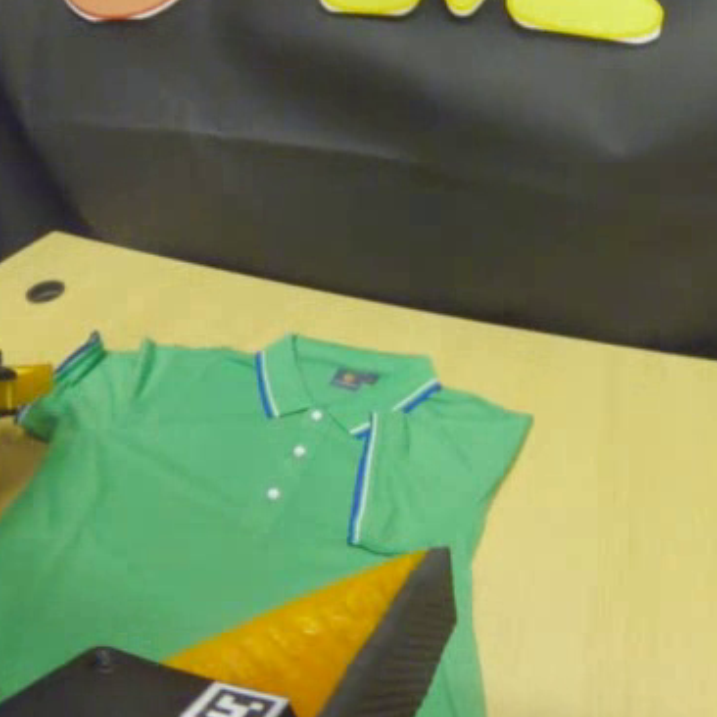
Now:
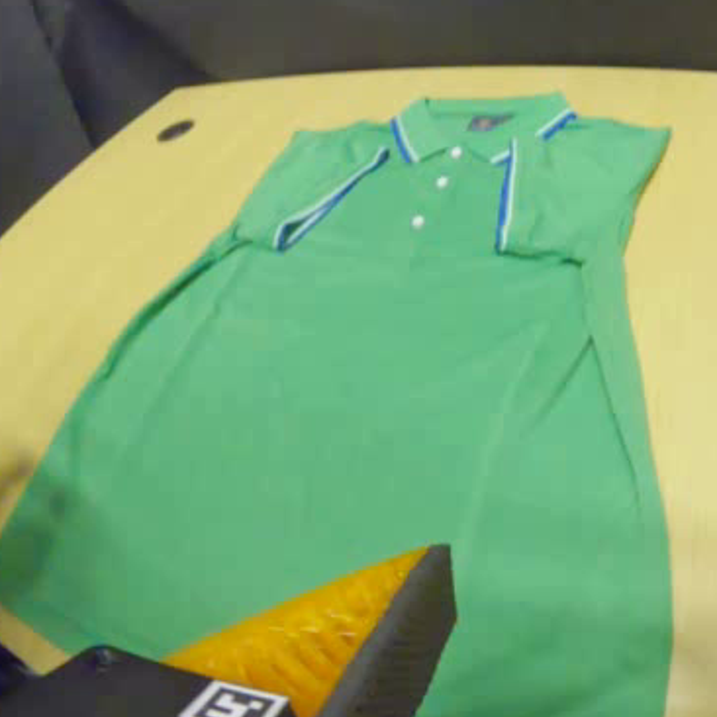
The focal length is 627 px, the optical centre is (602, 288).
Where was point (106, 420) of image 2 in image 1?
out of view
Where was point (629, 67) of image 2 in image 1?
[499, 317]
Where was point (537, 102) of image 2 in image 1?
[405, 364]
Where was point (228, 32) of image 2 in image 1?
[112, 188]
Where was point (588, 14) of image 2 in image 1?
[467, 260]
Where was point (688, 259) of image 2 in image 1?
[529, 574]
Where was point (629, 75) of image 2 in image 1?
[498, 327]
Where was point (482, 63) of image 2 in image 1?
[355, 288]
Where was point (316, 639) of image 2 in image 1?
on the gripper
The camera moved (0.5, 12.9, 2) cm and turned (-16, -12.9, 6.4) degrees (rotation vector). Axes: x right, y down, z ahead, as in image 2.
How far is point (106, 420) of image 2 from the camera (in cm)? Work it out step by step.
Match in image 1: out of view, so can't triangulate
Depth by eye ≈ 31.2 cm
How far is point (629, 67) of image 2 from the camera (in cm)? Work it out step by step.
Match in image 1: (499, 317)
Lens distortion: too large to triangulate
Depth by eye ≈ 67.9 cm
